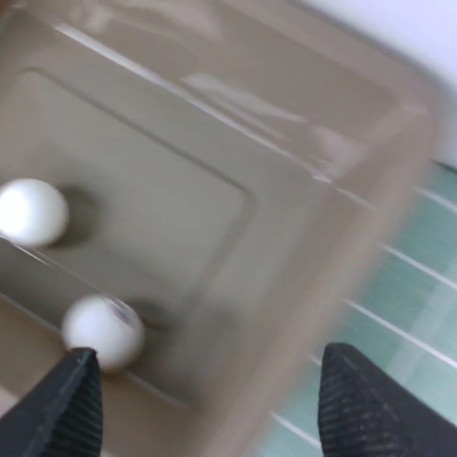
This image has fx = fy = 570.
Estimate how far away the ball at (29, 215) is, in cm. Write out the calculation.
Real size ≈ 3.8 cm
Edges: (29, 179), (29, 247)
Size in the image = 247 - 179 = 68 px
Depth = focal length * real size / size in the image = 570 * 3.8 / 68 = 31.9 cm
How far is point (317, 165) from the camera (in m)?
0.336
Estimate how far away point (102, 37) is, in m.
0.352
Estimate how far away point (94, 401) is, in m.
0.110
